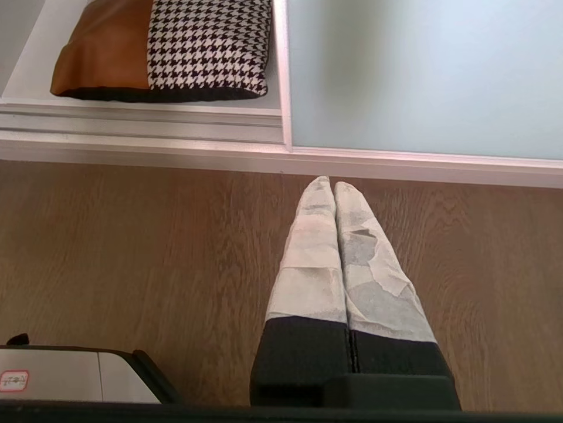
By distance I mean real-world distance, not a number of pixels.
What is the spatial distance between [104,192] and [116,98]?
0.645ft

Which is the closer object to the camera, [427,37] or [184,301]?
[427,37]

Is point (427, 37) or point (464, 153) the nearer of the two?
point (427, 37)

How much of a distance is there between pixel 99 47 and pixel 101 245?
1.236ft

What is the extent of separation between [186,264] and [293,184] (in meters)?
0.271

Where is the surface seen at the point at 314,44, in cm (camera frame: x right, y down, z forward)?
(4.4, -22.2, 50.1)

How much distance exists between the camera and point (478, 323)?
691 mm

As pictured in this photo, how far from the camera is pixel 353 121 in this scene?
0.649 metres

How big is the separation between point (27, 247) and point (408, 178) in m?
0.789

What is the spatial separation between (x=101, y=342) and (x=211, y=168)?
395mm

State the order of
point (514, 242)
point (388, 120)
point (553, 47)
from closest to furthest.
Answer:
point (553, 47)
point (388, 120)
point (514, 242)

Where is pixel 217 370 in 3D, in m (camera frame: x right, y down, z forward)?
(-0.113, 0.280, 0.672)

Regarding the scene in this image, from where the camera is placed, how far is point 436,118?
62.2 cm

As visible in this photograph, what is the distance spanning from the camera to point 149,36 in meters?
0.707

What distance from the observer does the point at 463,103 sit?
22.83 inches

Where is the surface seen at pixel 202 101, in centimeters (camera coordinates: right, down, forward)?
(-15.5, -21.6, 74.9)

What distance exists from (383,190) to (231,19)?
0.447 meters

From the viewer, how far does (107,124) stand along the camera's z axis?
793 millimetres

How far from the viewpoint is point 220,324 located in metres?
0.702

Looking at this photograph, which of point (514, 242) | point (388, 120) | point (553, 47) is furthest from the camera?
point (514, 242)

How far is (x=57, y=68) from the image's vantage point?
28.22 inches

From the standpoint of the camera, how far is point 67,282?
741mm

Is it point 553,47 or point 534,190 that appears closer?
point 553,47
